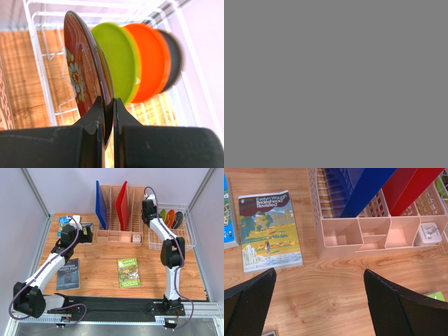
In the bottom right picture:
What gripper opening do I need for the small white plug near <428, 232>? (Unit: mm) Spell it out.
sixty-one millimetres
